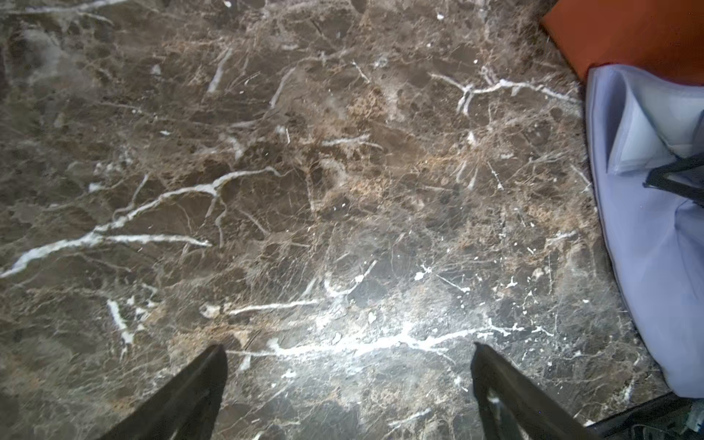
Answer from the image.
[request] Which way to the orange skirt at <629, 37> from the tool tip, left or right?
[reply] Right
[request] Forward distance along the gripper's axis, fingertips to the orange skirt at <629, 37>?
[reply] 24.0 centimeters
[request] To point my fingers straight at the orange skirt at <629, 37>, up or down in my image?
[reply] Up
